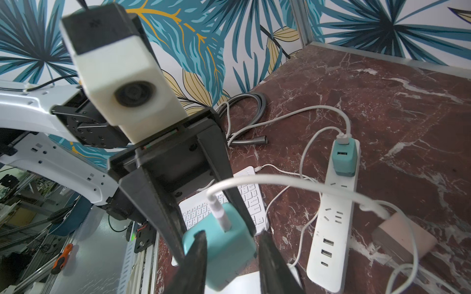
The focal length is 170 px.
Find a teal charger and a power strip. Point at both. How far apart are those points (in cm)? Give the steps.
Teal charger: at (231, 246), depth ≈ 10.0 cm
Power strip: at (326, 268), depth ≈ 21.8 cm
Offset in the image plane ≈ 15.8 cm
Depth offset = 21.8 - 10.0 = 11.8 cm
Distance = √(offset in the image plane² + depth offset²) = √(15.8² + 11.8²) = 19.7 cm
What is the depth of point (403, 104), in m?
0.308
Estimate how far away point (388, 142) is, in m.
0.285
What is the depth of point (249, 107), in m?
0.587
